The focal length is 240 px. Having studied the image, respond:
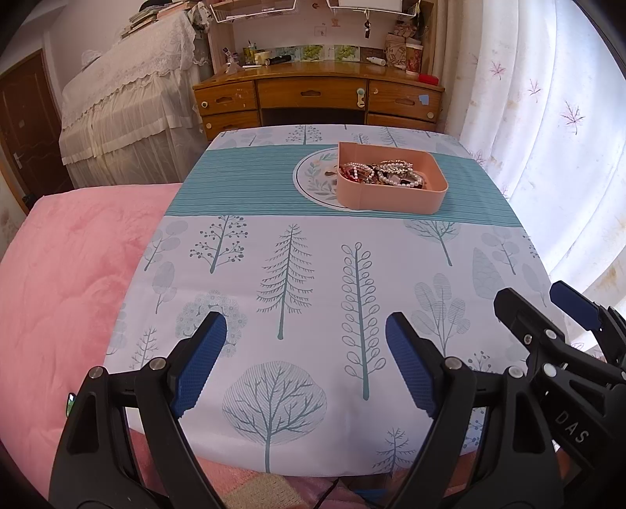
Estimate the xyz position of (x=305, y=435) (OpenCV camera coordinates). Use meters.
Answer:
(-0.001, 0.176, 0.173)

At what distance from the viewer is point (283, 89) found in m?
0.911

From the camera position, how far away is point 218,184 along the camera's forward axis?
0.424 metres

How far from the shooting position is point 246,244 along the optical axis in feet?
1.063

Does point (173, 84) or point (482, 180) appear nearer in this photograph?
point (482, 180)

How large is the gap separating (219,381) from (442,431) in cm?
22.7

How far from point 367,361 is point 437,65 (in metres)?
1.280

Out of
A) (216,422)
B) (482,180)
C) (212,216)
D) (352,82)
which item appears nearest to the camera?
(216,422)

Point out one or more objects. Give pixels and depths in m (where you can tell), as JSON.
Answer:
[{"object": "pink tray", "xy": [391, 198], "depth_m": 0.331}, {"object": "tree-print cloth", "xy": [313, 274], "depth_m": 0.289}, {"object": "wooden desk", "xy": [317, 98], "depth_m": 0.927}, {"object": "pink blanket", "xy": [67, 274]}]

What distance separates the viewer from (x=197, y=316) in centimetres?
25.7

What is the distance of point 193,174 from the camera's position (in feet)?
1.501

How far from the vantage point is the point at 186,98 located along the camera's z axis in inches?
39.31

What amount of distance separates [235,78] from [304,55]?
1.961ft

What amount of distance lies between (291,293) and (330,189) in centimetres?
19.9

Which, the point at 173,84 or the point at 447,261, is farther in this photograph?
the point at 173,84

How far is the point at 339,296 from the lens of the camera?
267 millimetres

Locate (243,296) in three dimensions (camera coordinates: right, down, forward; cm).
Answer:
(-7.5, 5.9, 27.3)

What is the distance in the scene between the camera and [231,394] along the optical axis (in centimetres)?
20.1
